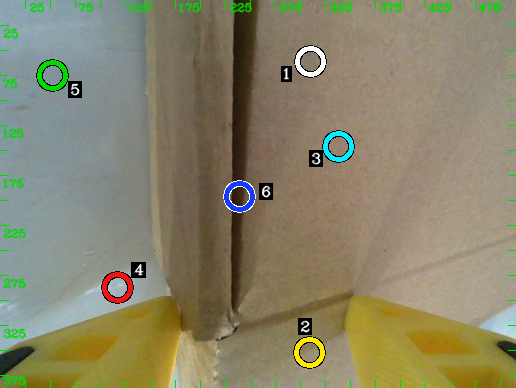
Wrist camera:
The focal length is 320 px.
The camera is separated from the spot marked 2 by 10.1 centimeters.
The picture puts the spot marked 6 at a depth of 7.4 centimeters.
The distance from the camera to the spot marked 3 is 8.3 centimeters.
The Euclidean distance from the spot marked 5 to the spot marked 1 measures 6.8 centimeters.
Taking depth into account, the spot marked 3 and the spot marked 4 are 8.5 centimeters apart.
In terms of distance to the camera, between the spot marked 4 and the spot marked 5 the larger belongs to the spot marked 4.
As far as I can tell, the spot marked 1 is 7.1 centimeters from the camera.
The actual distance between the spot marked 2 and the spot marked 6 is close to 6.0 centimeters.
